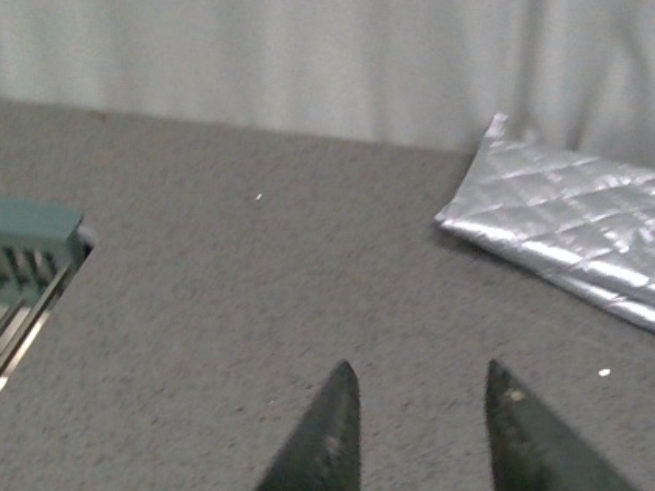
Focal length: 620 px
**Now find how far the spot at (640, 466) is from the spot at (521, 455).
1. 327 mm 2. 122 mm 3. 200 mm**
1.

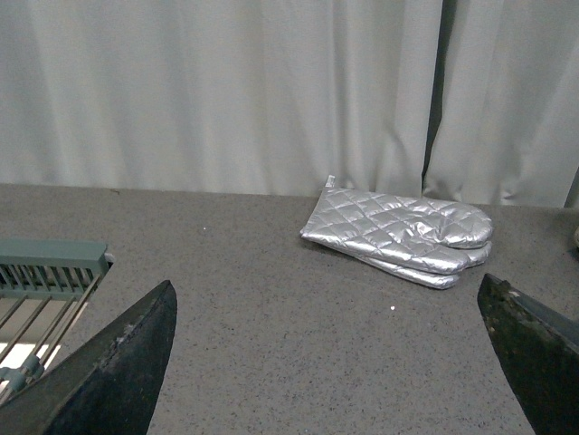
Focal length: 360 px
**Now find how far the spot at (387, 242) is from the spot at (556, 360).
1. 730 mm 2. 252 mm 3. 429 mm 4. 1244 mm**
3.

